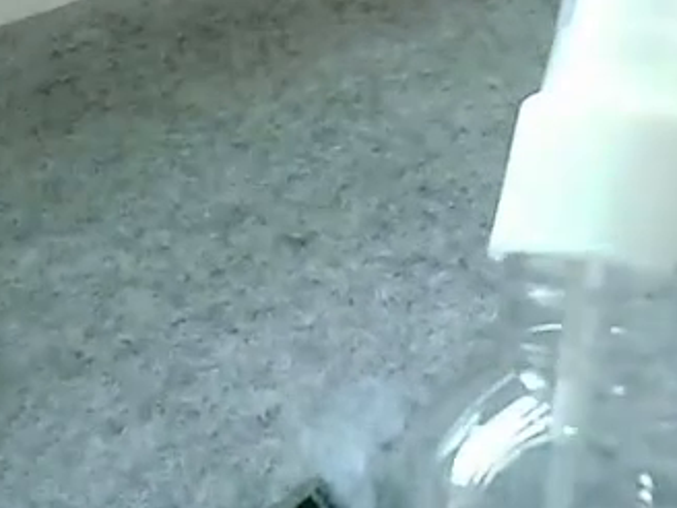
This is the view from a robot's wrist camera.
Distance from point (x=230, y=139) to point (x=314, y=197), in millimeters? The segment joining point (x=314, y=197) and point (x=230, y=139) has a length of 52 mm.
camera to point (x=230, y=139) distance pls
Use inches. The distance from the camera to point (x=230, y=139) is 14.4 in.
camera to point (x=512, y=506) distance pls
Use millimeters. From where the picture was taken, point (x=512, y=506) is about 90 mm away.
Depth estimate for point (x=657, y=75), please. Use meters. From the viewpoint of this photo, point (x=657, y=75) is 0.089 m away.
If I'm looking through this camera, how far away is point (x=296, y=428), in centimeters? In this image, the depth of point (x=296, y=428) is roughly 25.4 cm.
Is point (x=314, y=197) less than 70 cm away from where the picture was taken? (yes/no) yes
